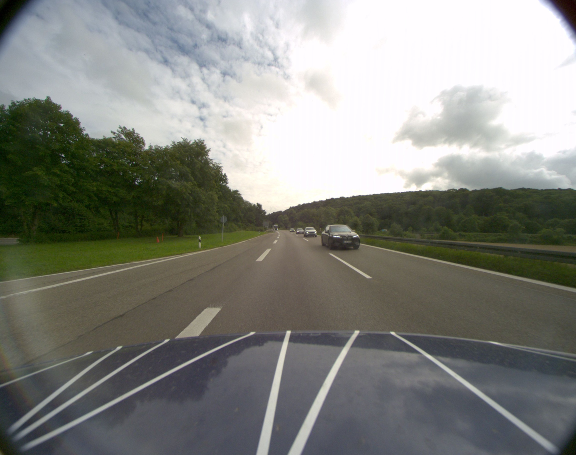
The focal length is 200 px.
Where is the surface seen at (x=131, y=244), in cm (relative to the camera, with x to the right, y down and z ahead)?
(-1757, 162, 2253)

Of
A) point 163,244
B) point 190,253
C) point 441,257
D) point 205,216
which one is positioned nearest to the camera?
point 441,257

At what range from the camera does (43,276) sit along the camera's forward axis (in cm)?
764

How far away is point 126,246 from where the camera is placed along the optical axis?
20044mm

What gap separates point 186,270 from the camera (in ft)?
27.2

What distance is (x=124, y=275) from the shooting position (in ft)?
25.2

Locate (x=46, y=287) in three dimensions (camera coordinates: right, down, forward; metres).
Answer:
(-7.59, 1.79, 6.33)

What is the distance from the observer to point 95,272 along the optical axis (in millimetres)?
8437

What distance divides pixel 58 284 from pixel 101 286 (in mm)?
1857

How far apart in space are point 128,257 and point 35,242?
17.4 metres

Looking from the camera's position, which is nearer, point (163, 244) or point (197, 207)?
point (163, 244)

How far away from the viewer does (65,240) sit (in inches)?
872

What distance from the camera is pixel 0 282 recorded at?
6.88m

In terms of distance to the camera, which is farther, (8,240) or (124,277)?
(8,240)

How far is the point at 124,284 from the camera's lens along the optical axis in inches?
253

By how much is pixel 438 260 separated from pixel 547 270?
341 centimetres

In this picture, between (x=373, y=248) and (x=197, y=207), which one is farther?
(x=197, y=207)

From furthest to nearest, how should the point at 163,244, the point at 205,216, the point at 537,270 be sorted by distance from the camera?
the point at 205,216 → the point at 163,244 → the point at 537,270

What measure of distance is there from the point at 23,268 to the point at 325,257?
1392cm

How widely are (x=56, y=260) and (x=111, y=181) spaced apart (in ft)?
62.7

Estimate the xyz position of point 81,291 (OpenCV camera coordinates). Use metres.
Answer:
(-5.98, 1.77, 5.83)

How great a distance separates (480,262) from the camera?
23.3 feet

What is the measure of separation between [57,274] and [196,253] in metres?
6.95
